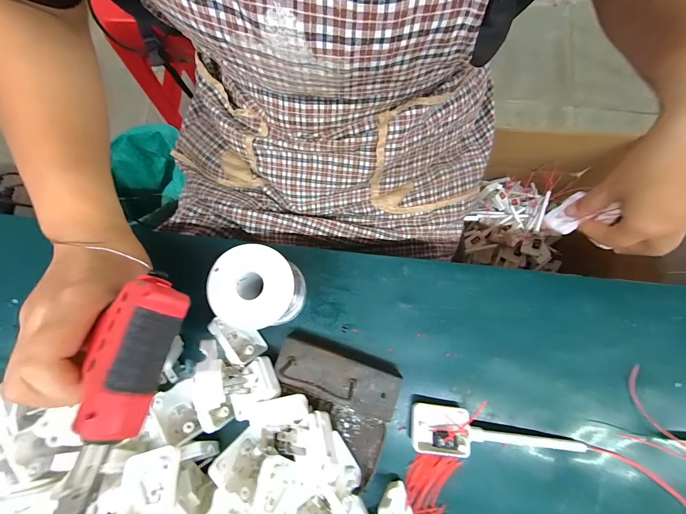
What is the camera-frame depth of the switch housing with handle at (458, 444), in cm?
25.4
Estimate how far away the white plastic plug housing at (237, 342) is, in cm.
26.6
